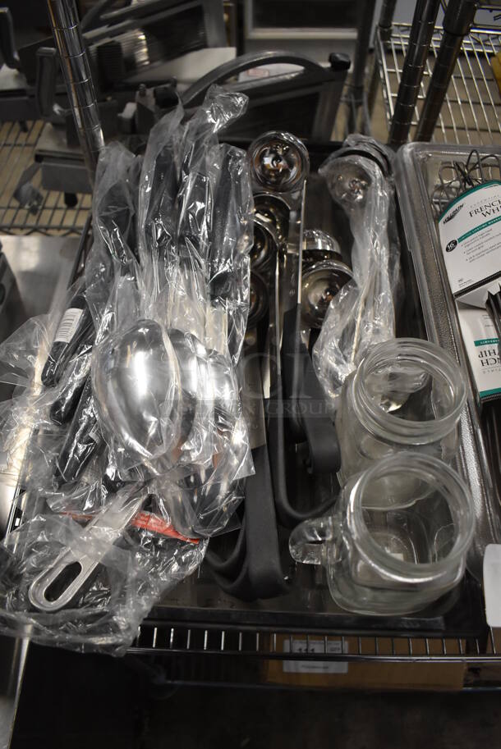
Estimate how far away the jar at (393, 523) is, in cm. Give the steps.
Opposite edges: (330, 597), (463, 480)
True size ≈ 11.9 cm
Size in pixels = √((463 − 330)² + (597 − 480)²) = 177 px
Focal length ≈ 560 px
Distance = focal length × true size / size in pixels = 560 × 11.9 / 177 = 37.6 cm
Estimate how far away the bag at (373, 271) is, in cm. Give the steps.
Opposite edges: (344, 142), (334, 409)
True size ≈ 27.0 cm
Size in pixels = √((344 − 334)² + (409 − 142)²) = 267 px
Distance = focal length × true size / size in pixels = 560 × 27.0 / 267 = 56.6 cm
